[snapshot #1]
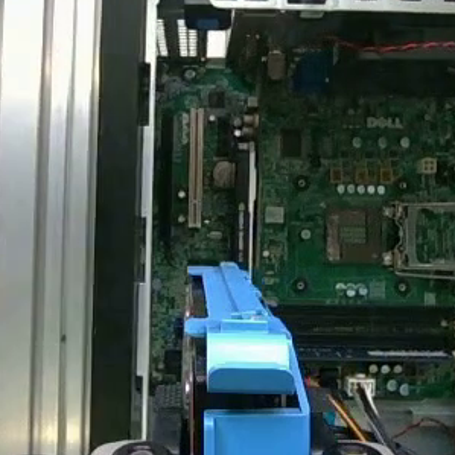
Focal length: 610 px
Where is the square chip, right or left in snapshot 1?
right

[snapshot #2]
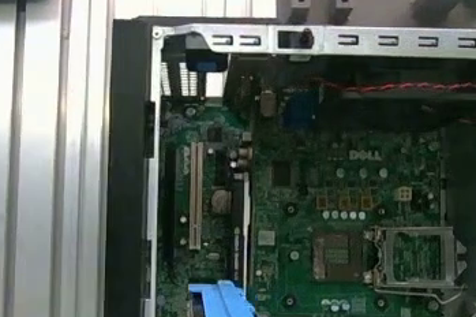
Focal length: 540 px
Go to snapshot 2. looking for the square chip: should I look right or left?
right

